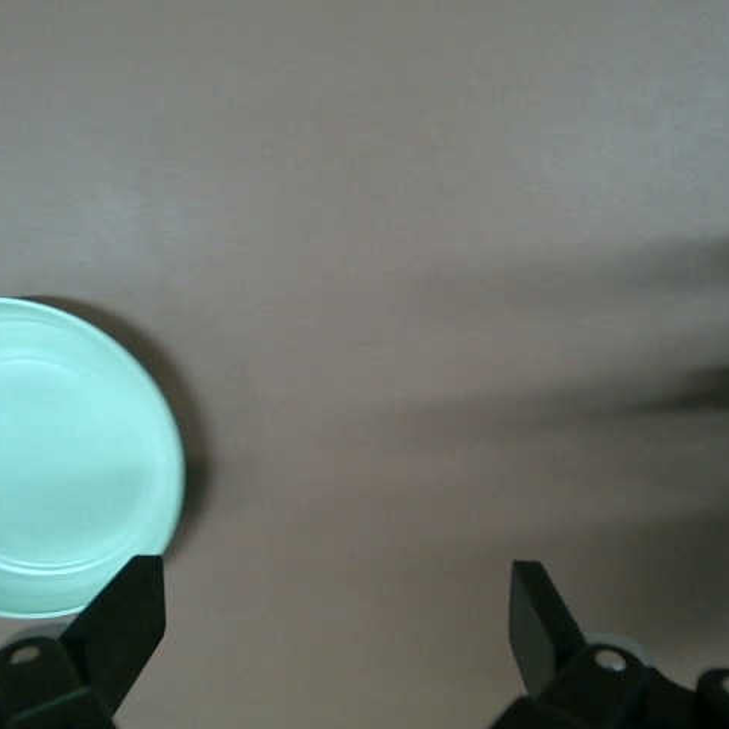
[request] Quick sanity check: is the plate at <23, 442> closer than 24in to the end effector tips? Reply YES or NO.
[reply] YES
